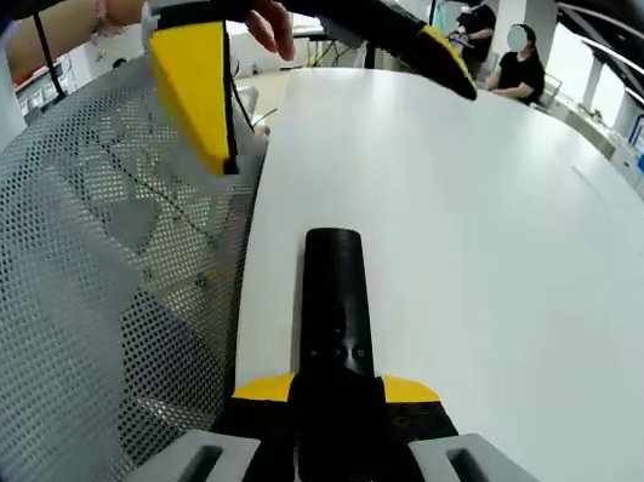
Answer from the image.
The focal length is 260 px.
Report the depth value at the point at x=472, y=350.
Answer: 5.0 in
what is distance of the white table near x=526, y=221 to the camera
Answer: 7.9 in
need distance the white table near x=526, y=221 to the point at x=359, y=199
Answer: 7.0 in
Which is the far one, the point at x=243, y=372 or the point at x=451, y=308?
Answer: the point at x=451, y=308
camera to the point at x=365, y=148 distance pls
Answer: 10.6 in
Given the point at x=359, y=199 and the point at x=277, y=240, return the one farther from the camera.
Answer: the point at x=359, y=199
